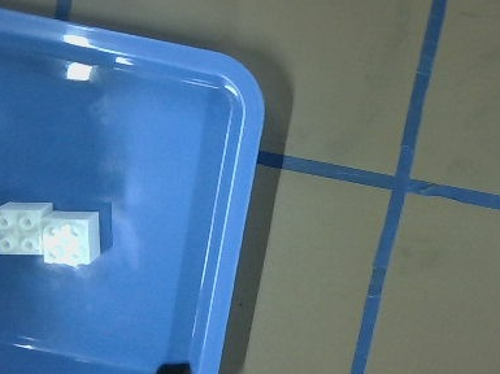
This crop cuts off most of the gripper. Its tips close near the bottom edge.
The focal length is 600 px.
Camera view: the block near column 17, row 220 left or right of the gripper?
Left.

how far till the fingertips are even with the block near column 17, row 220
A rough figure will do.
25 centimetres.

